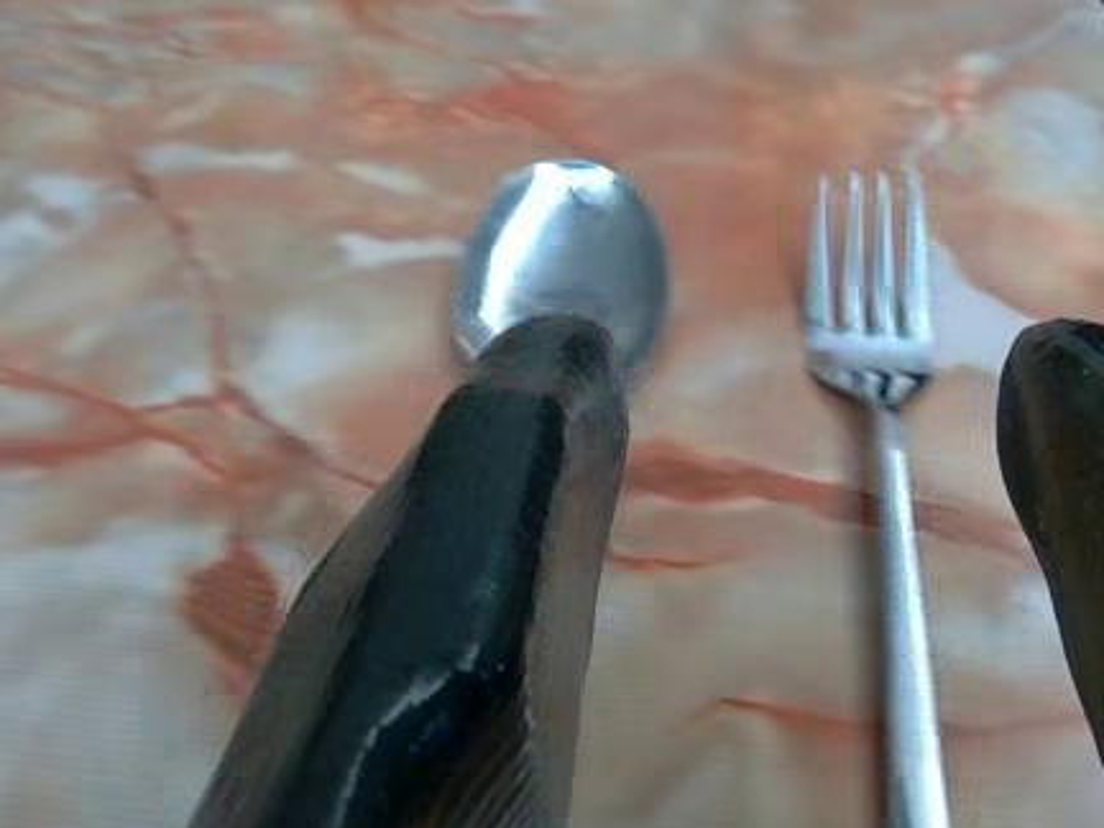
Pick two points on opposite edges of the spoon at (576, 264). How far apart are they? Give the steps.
Actual span ≈ 3.8 cm
Edge pixels: (463, 253), (667, 273)
Apparent span = √((667 - 463)² + (273 - 253)²) = 205 px
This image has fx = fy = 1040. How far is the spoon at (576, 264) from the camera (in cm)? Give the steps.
Depth = focal length · actual span / apparent span = 1040 · 3.8 / 205 = 19.3 cm
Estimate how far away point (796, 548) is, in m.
0.163
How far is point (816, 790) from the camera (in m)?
0.136
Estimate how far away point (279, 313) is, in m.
0.205
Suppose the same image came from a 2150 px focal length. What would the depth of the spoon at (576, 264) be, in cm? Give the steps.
Depth = focal length · actual span / apparent span = 2150 · 3.8 / 205 = 39.9 cm
